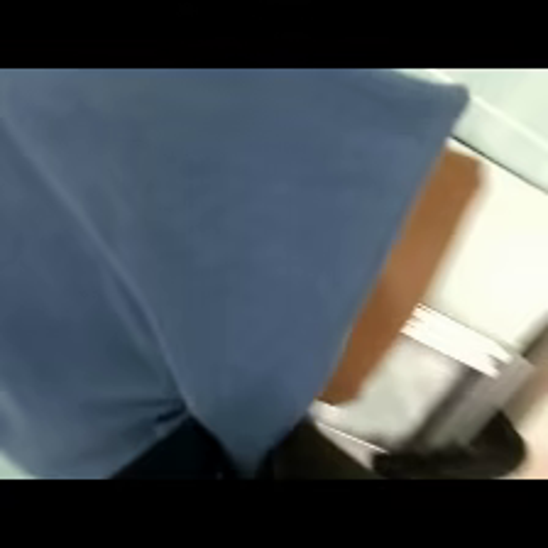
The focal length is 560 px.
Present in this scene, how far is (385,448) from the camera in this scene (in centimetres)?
44.3

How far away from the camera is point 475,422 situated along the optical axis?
1.428 ft

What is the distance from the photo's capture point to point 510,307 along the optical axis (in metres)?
0.411

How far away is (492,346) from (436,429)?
0.078 m

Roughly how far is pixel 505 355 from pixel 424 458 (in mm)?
102

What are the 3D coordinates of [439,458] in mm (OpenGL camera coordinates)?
(160, -123, -446)

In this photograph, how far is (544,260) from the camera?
400 mm

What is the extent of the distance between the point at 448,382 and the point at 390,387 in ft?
0.147

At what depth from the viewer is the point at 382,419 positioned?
1.429 ft

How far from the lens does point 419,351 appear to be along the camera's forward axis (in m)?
0.419

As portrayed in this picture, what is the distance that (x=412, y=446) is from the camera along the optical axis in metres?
0.443

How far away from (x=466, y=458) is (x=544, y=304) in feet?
0.441

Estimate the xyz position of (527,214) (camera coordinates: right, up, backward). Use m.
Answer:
(0.201, 0.063, -0.391)

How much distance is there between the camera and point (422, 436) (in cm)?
44.0

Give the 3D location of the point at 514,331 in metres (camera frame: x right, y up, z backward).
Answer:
(0.205, -0.020, -0.416)

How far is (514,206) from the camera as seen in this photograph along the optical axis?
0.389m
